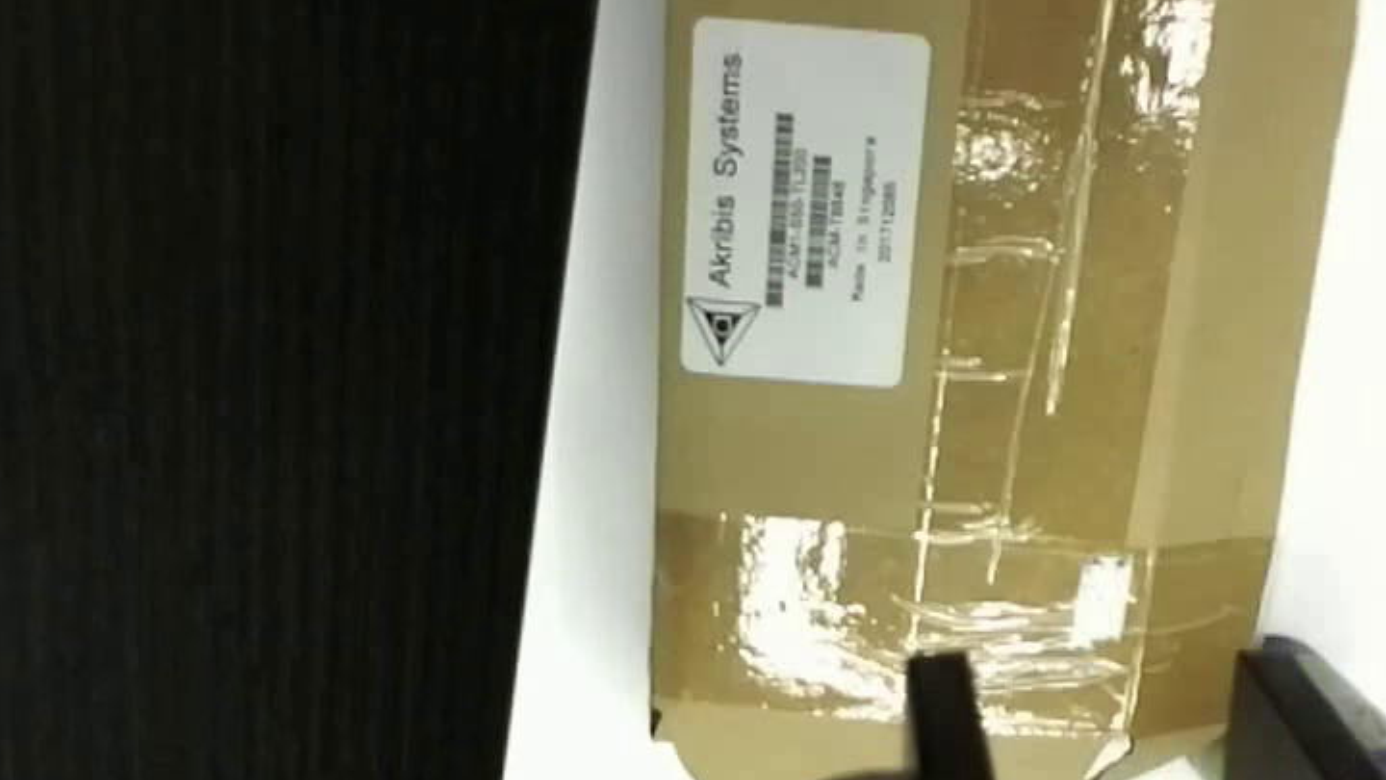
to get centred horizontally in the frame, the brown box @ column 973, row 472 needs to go left.
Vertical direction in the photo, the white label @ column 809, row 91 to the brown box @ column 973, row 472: down.
